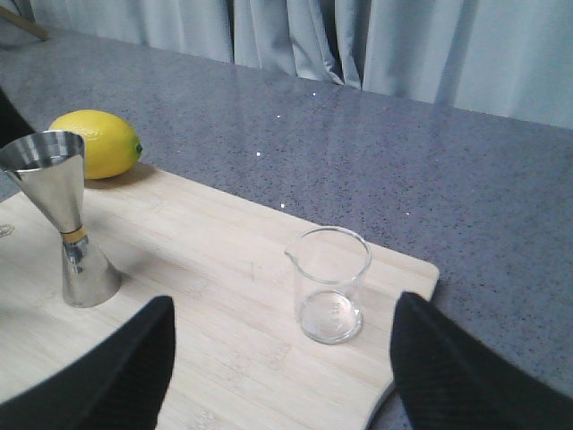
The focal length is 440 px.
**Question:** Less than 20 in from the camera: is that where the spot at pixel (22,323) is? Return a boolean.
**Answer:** True

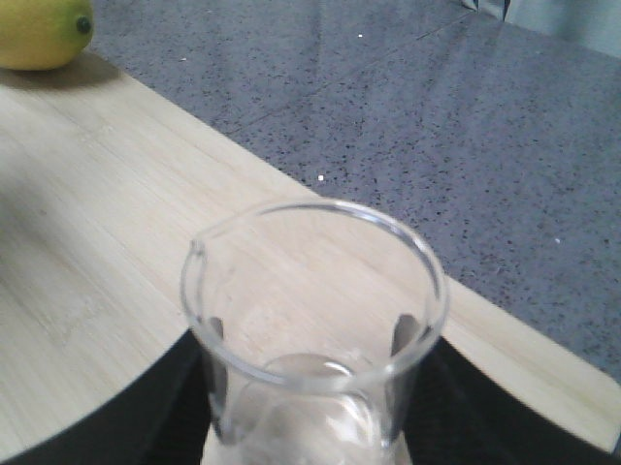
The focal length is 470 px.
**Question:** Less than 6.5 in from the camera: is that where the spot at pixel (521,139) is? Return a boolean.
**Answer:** False

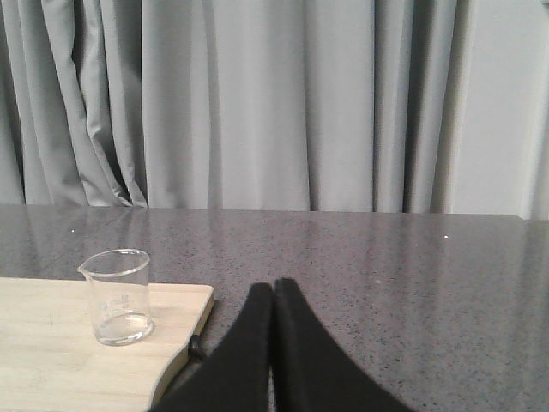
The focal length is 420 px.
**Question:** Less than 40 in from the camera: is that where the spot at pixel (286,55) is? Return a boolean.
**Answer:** True

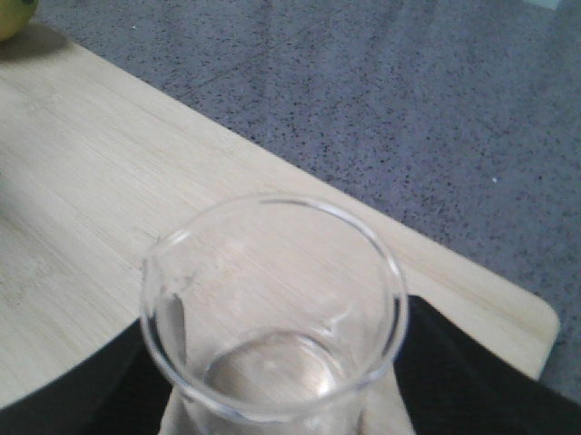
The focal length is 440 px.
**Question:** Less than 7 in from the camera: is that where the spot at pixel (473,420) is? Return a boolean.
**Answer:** True

